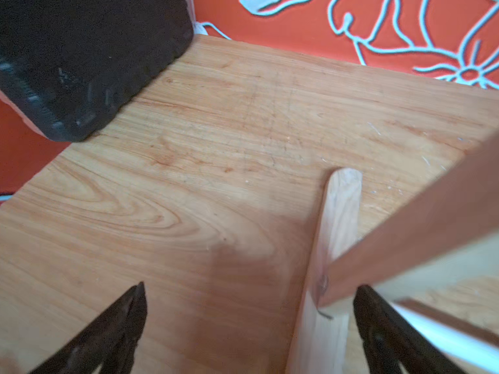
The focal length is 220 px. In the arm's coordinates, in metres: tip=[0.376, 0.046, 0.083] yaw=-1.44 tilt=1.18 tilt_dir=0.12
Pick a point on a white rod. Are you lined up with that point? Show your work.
White rod: pixel (494, 359)
Going straight down, the gripper lands at: (249, 323)
Offset right in the picture ≈ 0.150 m
Offset up in the picture ≈ -0.019 m
Picture right, in the arm's axes = (cos(yaw), sin(yaw)) = (cos(-1.44), sin(-1.44)) = (0.130, -0.991)
Picture up, in the arm's axes = (-sin(yaw), cos(yaw)) = (0.991, 0.130)
Move = offset right · picture right + offset up · picture up = 0.150 · (0.130, -0.991) + (-0.019) · (0.991, 0.130) = (0.001, -0.151) m
Target = tip + move = (0.376, 0.046) + (0.001, -0.151) = (0.377, -0.105) m
Distance to move = √(0.001² + (-0.151)²) = 0.151 m
Lined up (within 0.02 m)? 0.151 ≥ 0.02, so no
